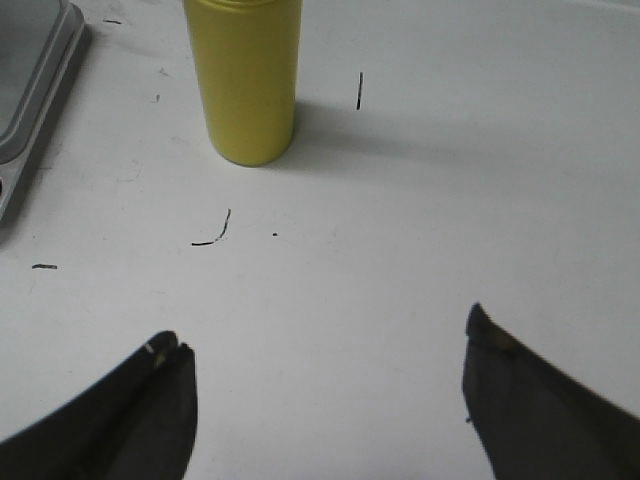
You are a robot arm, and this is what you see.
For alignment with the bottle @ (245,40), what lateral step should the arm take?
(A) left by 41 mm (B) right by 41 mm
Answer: A
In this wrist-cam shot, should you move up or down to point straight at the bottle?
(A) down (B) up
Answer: B
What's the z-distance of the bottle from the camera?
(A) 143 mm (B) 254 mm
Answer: B
